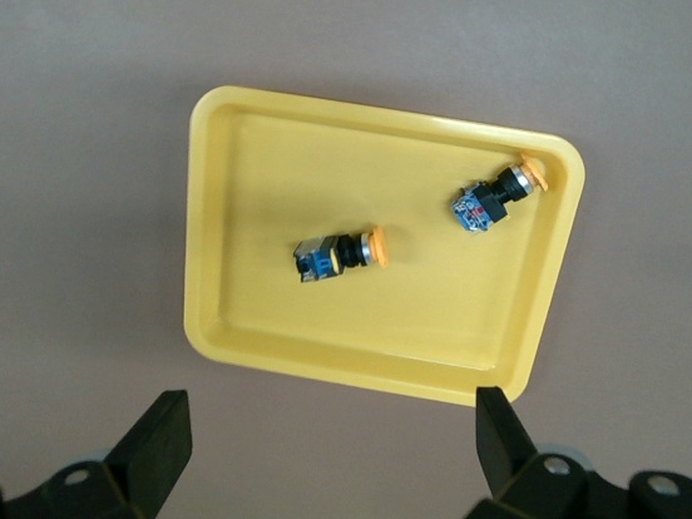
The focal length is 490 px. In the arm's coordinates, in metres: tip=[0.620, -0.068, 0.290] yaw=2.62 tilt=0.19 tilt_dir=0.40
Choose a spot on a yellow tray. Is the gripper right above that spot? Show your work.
Yellow tray: at (212, 231)
Going straight down, the gripper lands at: (386, 201)
Gap right in the picture ≈ -0.163 m
Gap up in the picture ≈ -0.028 m
Picture right, in the arm's axes = (cos(yaw), sin(yaw)) = (cos(2.62), sin(2.62)) = (-0.867, 0.498)
Picture up, in the arm's axes = (-sin(yaw), cos(yaw)) = (-0.498, -0.867)
Move = gap right × picture right + gap up × picture up = -0.163 × (-0.867, 0.498) + (-0.028) × (-0.498, -0.867) = (0.155, -0.057) m
Goal = tip + move = (0.620, -0.068) + (0.155, -0.057) = (0.775, -0.125) m
Distance to move = √(0.155² + (-0.057)²) = 0.165 m
Lined up (within 0.02 m)? 0.165 ≥ 0.02, so no
